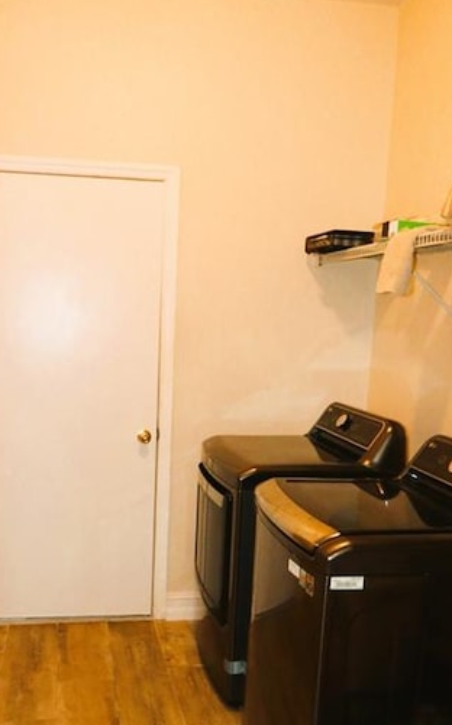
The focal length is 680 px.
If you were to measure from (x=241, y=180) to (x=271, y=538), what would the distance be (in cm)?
179

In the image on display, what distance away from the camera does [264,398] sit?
3126 millimetres

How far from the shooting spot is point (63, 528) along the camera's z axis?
2975 millimetres

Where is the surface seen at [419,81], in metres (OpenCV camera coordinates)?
(0.76, -1.09, 2.94)

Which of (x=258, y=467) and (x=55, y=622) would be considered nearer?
(x=258, y=467)

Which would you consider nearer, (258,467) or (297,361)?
(258,467)

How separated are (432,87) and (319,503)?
185 cm

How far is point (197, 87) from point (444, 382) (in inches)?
62.6

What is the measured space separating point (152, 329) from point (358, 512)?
155cm

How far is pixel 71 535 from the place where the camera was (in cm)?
299

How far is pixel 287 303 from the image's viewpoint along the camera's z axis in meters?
3.13

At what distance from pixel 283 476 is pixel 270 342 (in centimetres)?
97

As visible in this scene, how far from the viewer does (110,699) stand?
7.78 feet

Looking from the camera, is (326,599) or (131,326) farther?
(131,326)

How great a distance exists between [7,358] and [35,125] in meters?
0.95

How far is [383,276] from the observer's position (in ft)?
7.62

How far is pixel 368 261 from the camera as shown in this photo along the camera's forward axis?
320cm

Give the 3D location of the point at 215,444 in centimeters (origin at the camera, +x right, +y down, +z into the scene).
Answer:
(-5, 34, 267)

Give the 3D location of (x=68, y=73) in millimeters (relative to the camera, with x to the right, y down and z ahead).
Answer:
(-642, -1142, 2898)

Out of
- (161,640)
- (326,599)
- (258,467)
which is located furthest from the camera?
(161,640)

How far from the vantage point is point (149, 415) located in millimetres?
3017

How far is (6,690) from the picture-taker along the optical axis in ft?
7.83

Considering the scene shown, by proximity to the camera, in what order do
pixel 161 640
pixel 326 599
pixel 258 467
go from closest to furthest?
pixel 326 599, pixel 258 467, pixel 161 640
